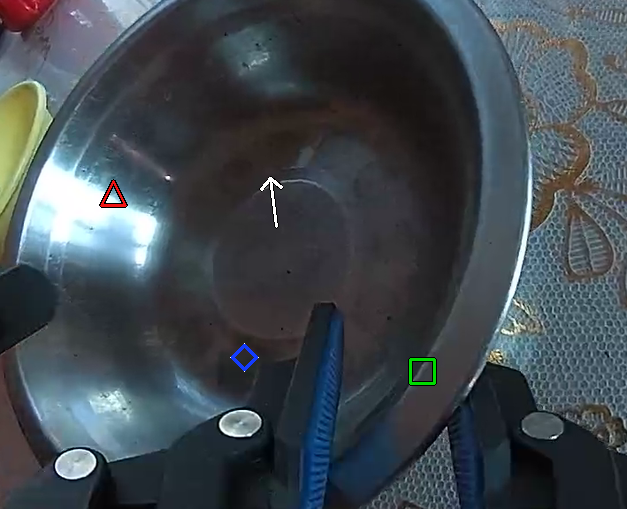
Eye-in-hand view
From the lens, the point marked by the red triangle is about 19cm away.
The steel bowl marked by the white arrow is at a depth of 19cm.
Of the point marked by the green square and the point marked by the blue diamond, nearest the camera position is the point marked by the green square.
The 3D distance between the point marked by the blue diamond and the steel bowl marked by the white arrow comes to 6cm.
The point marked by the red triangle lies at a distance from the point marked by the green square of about 14cm.
